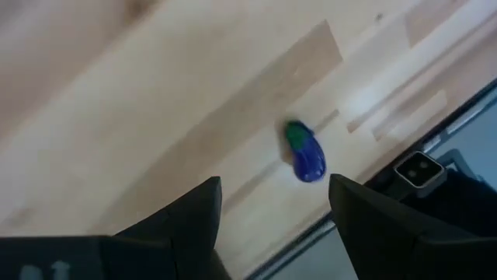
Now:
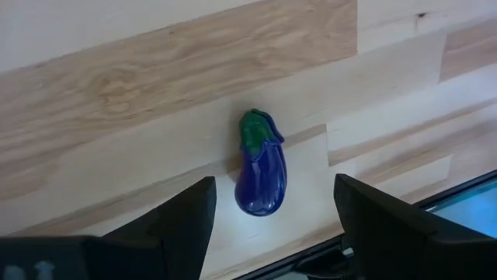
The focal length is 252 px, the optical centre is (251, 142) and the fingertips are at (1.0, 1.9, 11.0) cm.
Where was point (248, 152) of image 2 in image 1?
[295, 148]
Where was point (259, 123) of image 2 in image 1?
[297, 130]
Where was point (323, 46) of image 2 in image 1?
[320, 66]
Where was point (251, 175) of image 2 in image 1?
[302, 160]
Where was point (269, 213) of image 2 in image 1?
[320, 176]
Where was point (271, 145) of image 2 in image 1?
[307, 140]
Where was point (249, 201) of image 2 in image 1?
[305, 175]
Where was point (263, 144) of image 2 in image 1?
[303, 142]
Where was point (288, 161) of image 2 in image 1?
[321, 141]
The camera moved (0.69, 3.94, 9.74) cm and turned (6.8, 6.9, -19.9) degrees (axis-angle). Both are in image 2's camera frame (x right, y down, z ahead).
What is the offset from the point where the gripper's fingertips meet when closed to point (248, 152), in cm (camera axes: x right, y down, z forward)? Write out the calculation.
Same point in image 1: (295, 148)
Lens distortion: small
Without the rotation = (295, 148) rotated by (-6.8, -6.9, 19.9) degrees = (255, 187)
Disparity in y = 187 − 152 = 35 px
Pixels from centre = 187 − 142 = 45 px
Depth = (focal length × move down − pixels from centre × move ahead) / disparity = (252 × 3.94 − 45 × 9.74) / 35 = (992.88 − 438.3) / 35 = 554.58 / 35 = 15.8 cm
Right of the camera = (x − centre x) × depth / focal length = (248 − 251) × 15.8 / 252 = -0.2 cm
Down from the camera = (y − centre y) × depth / focal length = (152 − 142) × 15.8 / 252 = 0.6 cm
From the fingertips = (right, down, depth) − fingertips = (-0.2, 0.6, 15.8) − (1.0, 1.9, 11.0) = (-1.2, -1.3, 4.8) cm
Between the fingers? no
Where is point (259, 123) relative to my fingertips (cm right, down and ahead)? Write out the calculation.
Same point in image 1: (297, 130)
Lens distortion: small
Without the rotation = (297, 130) rotated by (-6.8, -6.9, 19.9) degrees = (263, 170)
Disparity in y = 170 − 123 = 47 px
Pixels from centre = 170 − 142 = 28 px
Depth = (focal length × move down − pixels from centre × move ahead) / disparity = (252 × 3.94 − 28 × 9.74) / 47 = (992.88 − 272.72) / 47 = 720.16 / 47 = 15.3 cm
Right of the camera = (x − centre x) × depth / focal length = (259 − 251) × 15.3 / 252 = 0.5 cm
Down from the camera = (y − centre y) × depth / focal length = (123 − 142) × 15.3 / 252 = -1.2 cm
From the fingertips = (right, down, depth) − fingertips = (0.5, -1.2, 15.3) − (1.0, 1.9, 11.0) = (-0.5, -3.1, 4.3) cm
Between the fingers? no
